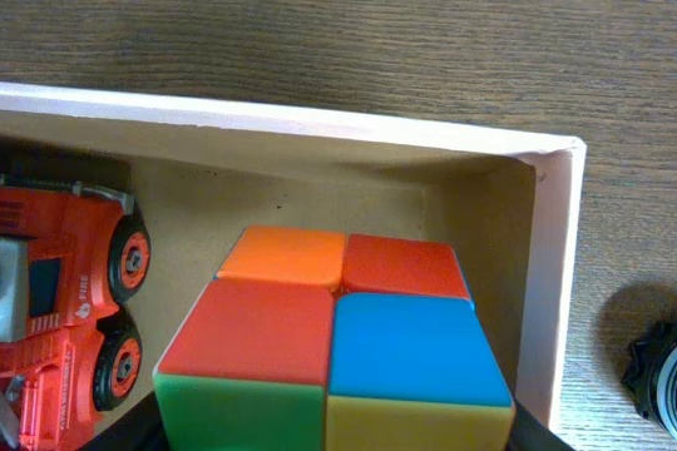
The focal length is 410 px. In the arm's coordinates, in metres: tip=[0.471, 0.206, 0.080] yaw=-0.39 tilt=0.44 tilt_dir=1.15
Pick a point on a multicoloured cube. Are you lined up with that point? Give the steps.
Multicoloured cube: at (263, 390)
Spot straight below the gripper: (313, 373)
Offset right in the picture ≈ -0.008 m
Offset up in the picture ≈ 0.009 m (measured in the arm's xy plane; from this camera angle, the point appears below the landing spot)
Picture right, in the arm's axes = (cos(yaw), sin(yaw)) = (cos(-0.39), sin(-0.39)) = (0.925, -0.380)
Picture up, in the arm's axes = (-sin(yaw), cos(yaw)) = (0.380, 0.925)
Move = offset right × picture right + offset up × picture up = -0.008 × (0.925, -0.380) + 0.009 × (0.380, 0.925) = (-0.004, 0.011) m
New position = tip + move = (0.471, 0.206) + (-0.004, 0.011) = (0.467, 0.217) m
Distance to move = √((-0.004)² + 0.011²) = 0.012 m
Lined up (within 0.02 m)? 0.012 < 0.02, so yes
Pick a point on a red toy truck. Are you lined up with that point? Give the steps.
Red toy truck: at (33, 258)
Spot straight below the gripper: (313, 373)
Offset right in the picture ≈ -0.082 m
Offset up in the picture ≈ 0.024 m
Picture right, in the arm's axes = (cos(yaw), sin(yaw)) = (cos(-0.39), sin(-0.39)) = (0.925, -0.380)
Picture up, in the arm's axes = (-sin(yaw), cos(yaw)) = (0.380, 0.925)
Move = offset right × picture right + offset up × picture up = -0.082 × (0.925, -0.380) + 0.024 × (0.380, 0.925) = (-0.067, 0.053) m
New position = tip + move = (0.471, 0.206) + (-0.067, 0.053) = (0.404, 0.259) m
Distance to move = √((-0.067)² + 0.053²) = 0.085 m
Lined up (within 0.02 m)? 0.085 ≥ 0.02, so no
